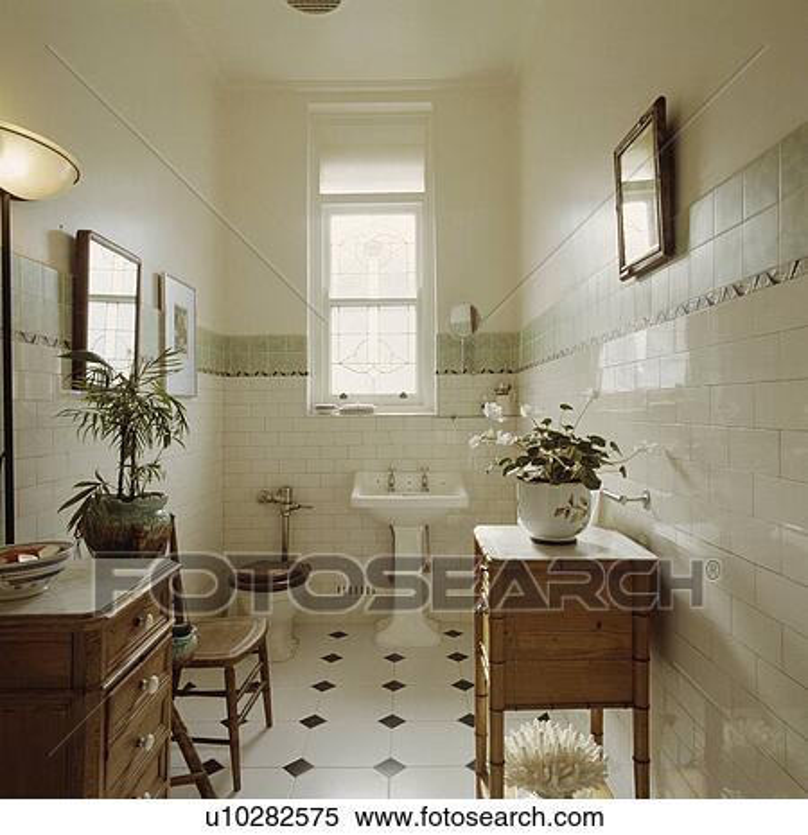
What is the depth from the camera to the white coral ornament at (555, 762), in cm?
155.7
